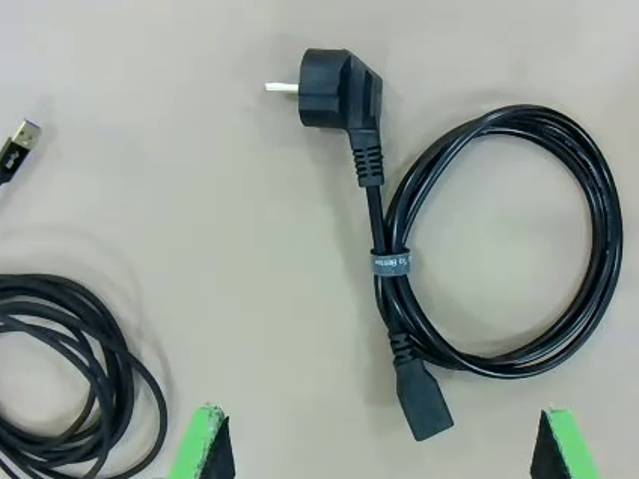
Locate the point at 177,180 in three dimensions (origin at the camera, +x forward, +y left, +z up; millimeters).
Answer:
(270, 72, 31)

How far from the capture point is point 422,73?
0.269 meters

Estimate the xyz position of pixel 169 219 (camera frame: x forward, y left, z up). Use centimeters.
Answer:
(27.3, 7.7, 1.1)

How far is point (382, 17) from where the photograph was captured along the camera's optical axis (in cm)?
26.3

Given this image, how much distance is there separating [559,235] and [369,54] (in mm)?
145

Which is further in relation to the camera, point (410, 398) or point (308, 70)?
point (410, 398)

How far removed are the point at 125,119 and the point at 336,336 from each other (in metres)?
0.159

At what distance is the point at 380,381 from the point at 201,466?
0.200 metres

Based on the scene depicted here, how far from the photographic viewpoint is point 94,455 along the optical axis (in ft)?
0.913

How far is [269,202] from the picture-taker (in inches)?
10.83

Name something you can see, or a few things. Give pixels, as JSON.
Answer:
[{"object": "cord", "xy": [392, 265]}]

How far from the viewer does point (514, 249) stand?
11.34 inches

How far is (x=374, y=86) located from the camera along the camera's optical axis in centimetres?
24.3

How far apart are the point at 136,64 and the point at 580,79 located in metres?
0.239

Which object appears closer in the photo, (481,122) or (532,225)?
(481,122)

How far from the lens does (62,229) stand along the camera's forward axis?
0.270m

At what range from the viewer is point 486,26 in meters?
0.266
